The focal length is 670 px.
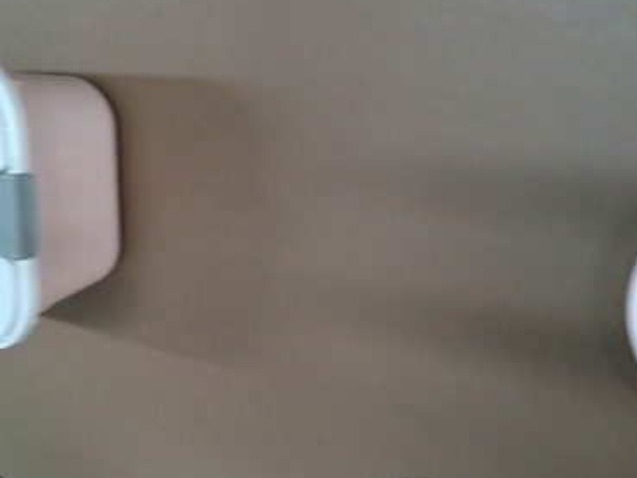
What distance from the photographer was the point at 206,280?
1.958 feet

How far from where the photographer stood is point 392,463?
1.827 feet

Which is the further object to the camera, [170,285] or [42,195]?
[170,285]

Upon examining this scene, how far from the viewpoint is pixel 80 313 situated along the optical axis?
673 millimetres

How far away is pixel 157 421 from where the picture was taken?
659 millimetres

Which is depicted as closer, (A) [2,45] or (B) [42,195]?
(B) [42,195]

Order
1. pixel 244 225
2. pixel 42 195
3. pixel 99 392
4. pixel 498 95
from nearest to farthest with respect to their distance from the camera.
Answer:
pixel 498 95, pixel 42 195, pixel 244 225, pixel 99 392

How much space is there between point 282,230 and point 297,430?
0.181m

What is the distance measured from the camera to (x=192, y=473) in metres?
0.654

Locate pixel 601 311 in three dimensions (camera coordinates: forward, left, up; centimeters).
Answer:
(46.7, -18.9, -4.9)

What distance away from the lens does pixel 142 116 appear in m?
0.589

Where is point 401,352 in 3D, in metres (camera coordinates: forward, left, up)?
(0.533, -0.064, -0.090)

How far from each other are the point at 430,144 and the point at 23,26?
41.2 centimetres

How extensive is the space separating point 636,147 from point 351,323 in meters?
0.239

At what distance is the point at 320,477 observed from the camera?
1.935ft

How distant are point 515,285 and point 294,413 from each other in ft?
0.736

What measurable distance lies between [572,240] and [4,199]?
40.2 centimetres

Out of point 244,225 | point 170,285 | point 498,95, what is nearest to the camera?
point 498,95

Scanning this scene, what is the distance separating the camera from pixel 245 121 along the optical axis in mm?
547

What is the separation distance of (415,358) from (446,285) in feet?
0.215

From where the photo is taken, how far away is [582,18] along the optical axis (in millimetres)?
436

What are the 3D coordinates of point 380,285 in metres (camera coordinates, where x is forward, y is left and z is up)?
(0.529, -0.047, -0.037)
